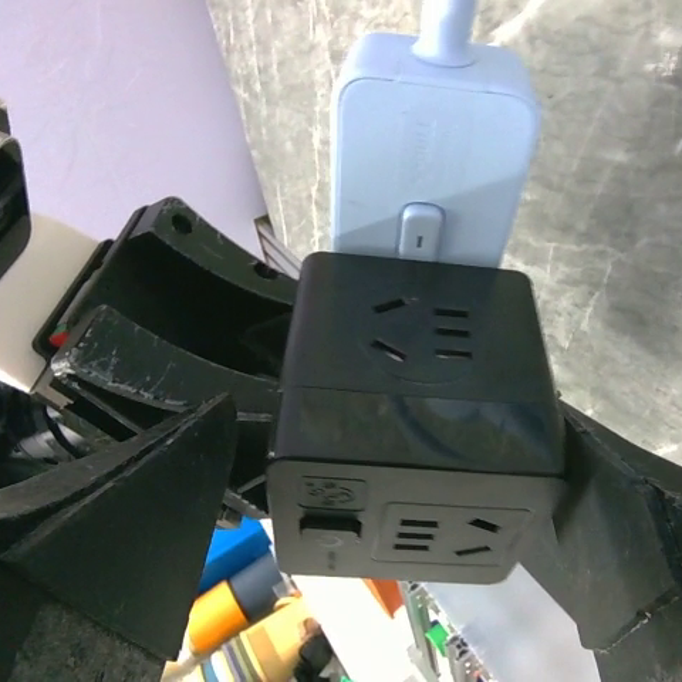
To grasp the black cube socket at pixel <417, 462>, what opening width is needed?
Approx. 0.056 meters
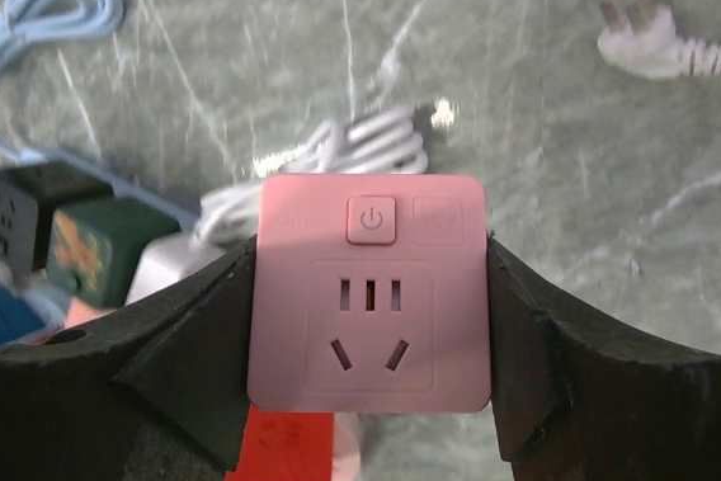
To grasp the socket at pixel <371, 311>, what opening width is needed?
Approx. 0.057 meters
